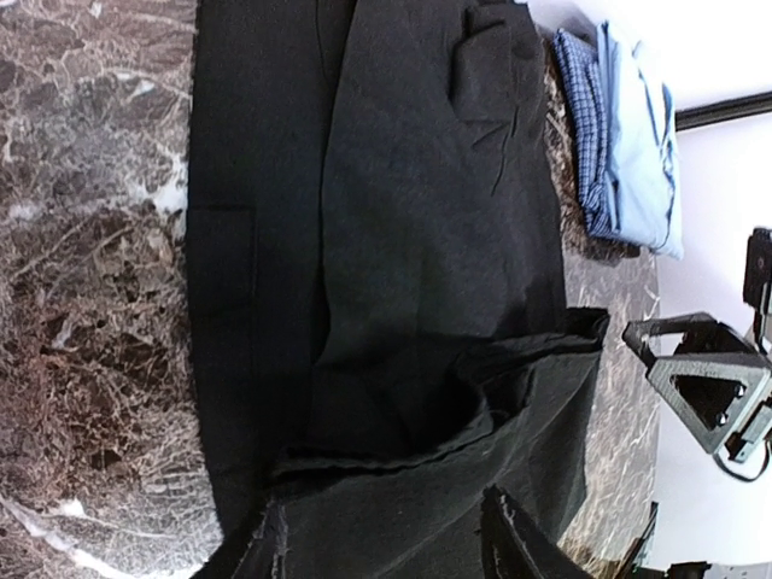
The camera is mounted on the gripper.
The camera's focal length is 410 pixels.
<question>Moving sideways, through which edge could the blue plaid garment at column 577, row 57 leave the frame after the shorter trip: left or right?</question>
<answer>right</answer>
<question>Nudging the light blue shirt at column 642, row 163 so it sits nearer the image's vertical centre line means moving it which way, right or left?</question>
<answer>left</answer>
